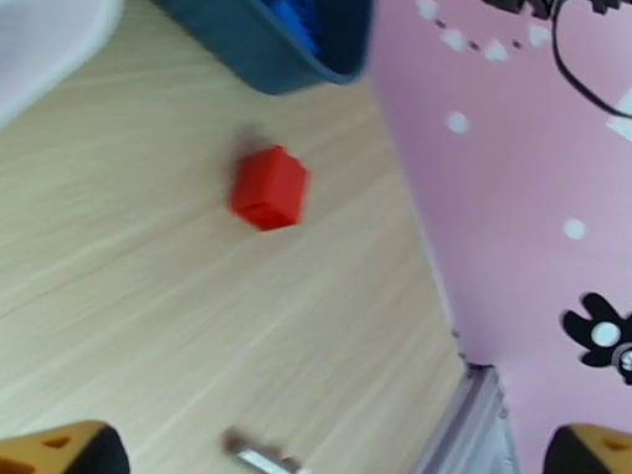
1. With y growing downward, would a filter keeping objects whose y is smaller than the y of the screw seen at (266, 460) keep the red brick seen at (268, 186)?
Yes.
2. Does a band rising from the image's bottom edge touch the red brick seen at (268, 186) before it touches the screw seen at (266, 460)?
No.
